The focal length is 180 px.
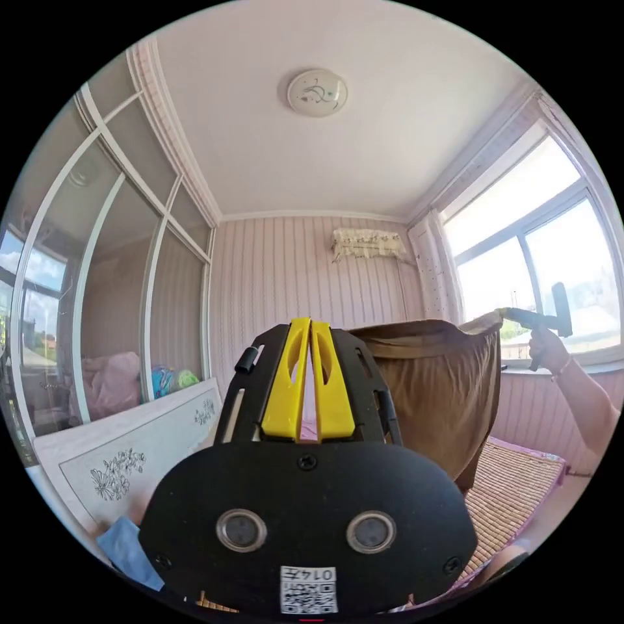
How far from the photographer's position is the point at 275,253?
2130mm

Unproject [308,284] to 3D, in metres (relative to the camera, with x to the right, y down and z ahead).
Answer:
(-0.073, -0.403, 2.138)

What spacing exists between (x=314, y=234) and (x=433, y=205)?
1785mm

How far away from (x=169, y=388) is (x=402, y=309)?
2652mm

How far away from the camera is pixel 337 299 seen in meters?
2.165

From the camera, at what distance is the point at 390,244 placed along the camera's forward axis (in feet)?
7.236

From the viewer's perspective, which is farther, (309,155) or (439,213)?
(439,213)

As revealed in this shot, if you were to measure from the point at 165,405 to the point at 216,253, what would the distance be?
1.796m

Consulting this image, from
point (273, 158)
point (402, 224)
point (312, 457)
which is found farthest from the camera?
point (402, 224)

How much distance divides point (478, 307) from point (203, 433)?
3.159 meters

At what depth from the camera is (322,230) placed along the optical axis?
2257 millimetres

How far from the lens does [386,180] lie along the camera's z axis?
1.712m

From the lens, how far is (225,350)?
190.1 centimetres

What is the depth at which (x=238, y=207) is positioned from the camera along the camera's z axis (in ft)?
6.442

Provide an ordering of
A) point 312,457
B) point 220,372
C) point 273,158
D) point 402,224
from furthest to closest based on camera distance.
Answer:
1. point 402,224
2. point 220,372
3. point 273,158
4. point 312,457

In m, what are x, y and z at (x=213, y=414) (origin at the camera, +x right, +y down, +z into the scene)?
(-1.001, 0.947, 1.512)

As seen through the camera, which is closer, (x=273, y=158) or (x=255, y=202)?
(x=273, y=158)

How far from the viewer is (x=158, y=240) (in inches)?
39.56

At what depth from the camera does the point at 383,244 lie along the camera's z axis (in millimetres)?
2183

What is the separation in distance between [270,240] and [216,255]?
708mm

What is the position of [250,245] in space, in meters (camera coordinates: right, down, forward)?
(-0.797, -0.910, 2.100)

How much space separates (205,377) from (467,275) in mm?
3406
